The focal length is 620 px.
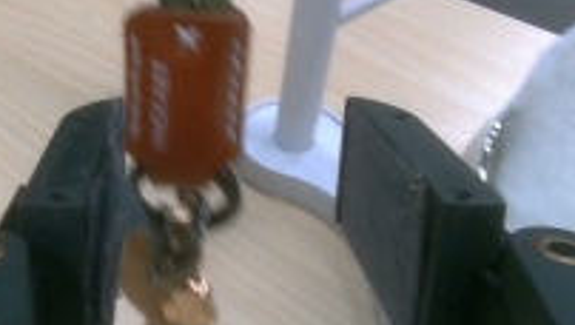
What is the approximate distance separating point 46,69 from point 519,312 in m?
0.322

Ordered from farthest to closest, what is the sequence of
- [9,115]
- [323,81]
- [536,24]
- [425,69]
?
[536,24]
[425,69]
[9,115]
[323,81]

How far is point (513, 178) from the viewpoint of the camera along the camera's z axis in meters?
0.200

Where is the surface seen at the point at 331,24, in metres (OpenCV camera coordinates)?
(0.017, -0.057, 0.259)

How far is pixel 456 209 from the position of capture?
0.076 metres

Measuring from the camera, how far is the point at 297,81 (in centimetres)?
27.9

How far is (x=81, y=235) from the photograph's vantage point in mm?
70

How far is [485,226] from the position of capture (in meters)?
0.077

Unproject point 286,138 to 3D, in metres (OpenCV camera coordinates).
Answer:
(-0.002, -0.012, 0.301)

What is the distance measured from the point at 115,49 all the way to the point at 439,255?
320mm

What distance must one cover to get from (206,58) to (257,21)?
11.98 inches

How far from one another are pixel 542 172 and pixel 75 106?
0.228 m

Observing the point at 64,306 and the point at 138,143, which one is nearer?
the point at 64,306

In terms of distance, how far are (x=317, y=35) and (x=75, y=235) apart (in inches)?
8.02

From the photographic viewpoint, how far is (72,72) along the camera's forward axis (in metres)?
0.341

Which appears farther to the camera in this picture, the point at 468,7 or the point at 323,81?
the point at 468,7

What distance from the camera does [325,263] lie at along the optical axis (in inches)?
10.90

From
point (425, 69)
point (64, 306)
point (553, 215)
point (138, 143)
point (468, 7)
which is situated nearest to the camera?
point (64, 306)

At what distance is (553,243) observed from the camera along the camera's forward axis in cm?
7.6

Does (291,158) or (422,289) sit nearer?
(422,289)

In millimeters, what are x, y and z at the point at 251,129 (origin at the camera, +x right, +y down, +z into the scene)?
(-19, -16, 309)

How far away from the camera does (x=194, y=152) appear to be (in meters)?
0.120
